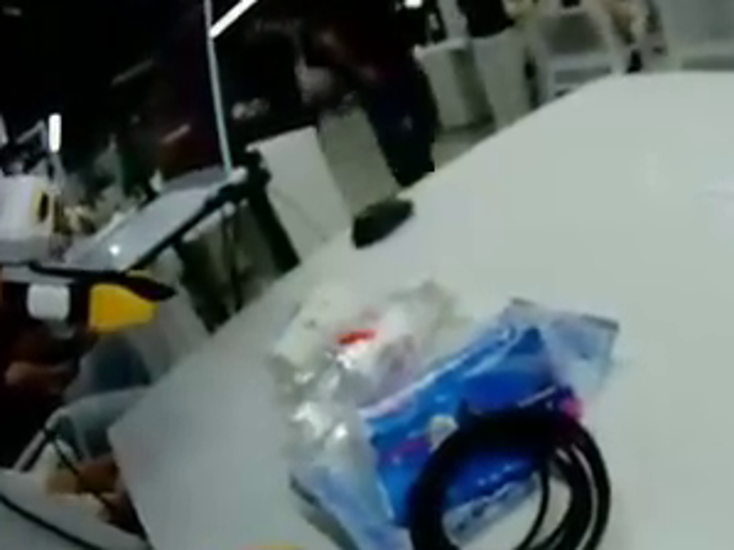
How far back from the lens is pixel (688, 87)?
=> 0.807 metres.
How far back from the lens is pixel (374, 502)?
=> 0.284 metres.
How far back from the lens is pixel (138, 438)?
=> 0.520 metres.
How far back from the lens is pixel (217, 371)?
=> 0.558 metres.
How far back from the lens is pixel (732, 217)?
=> 0.384 metres.
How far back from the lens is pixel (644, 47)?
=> 2.395 metres.
